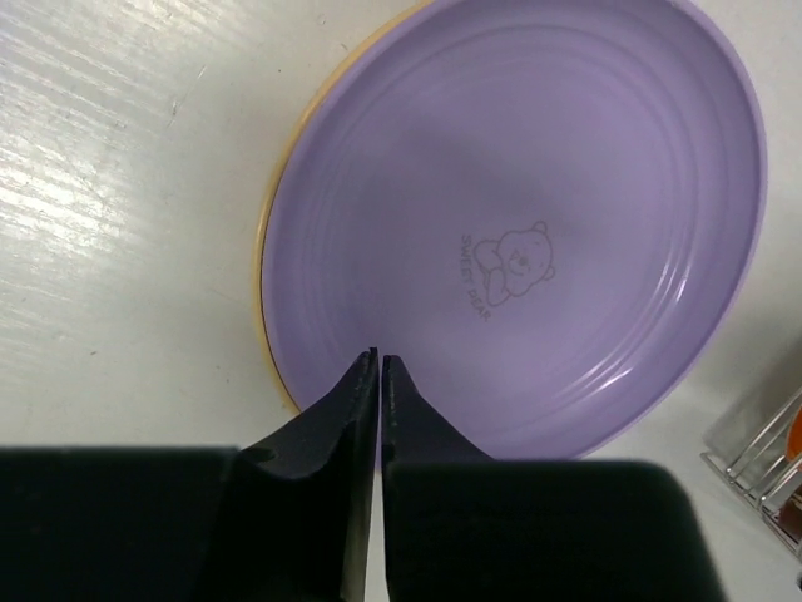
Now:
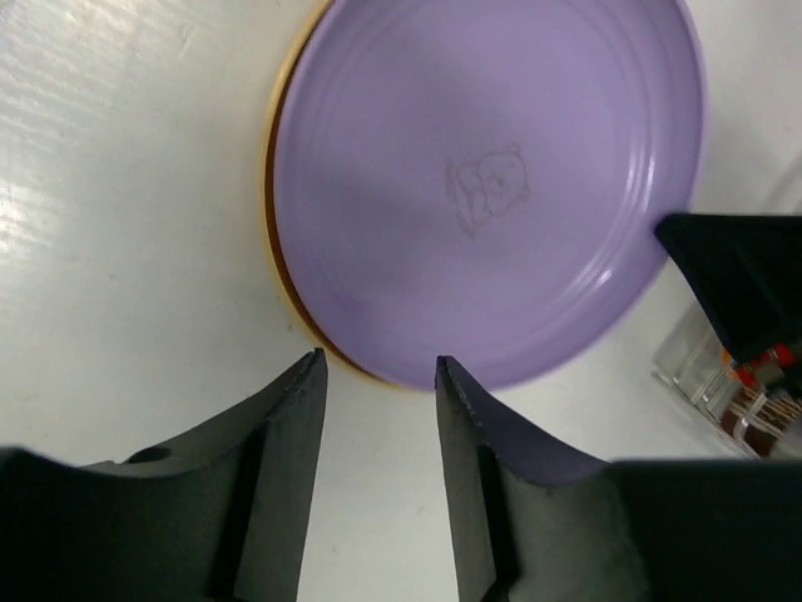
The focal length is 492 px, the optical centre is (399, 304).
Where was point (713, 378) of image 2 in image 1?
[777, 462]
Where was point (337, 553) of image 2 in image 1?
out of view
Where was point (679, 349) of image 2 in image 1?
[736, 430]
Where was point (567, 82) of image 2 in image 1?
[608, 151]
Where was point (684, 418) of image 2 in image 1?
[739, 502]
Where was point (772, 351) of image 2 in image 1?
moved
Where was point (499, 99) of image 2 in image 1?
[526, 171]
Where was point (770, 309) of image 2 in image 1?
out of view
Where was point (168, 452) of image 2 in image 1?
on the gripper
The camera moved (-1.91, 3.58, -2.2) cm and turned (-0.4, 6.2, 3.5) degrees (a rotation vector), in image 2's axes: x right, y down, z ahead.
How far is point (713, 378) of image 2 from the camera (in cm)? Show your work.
Match in image 1: (777, 462)
Lens distortion: small
Without the rotation = (777, 462) rotated by (0.4, -6.2, -3.5) degrees = (706, 427)
Shift in y = 427 − 378 = 49 px
Pixels from centre = 427 − 304 = 123 px
Depth = (focal length × move down − pixels from centre × move ahead) / shift = (492 × 3.58 − 123 × (-2.2)) / 49 = (1761.36 − (-270.6)) / 49 = 2031.96 / 49 = 41.5 cm
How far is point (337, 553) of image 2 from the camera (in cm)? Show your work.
Match in image 1: out of view, so can't triangulate
Estimated depth ≈ 29.4 cm
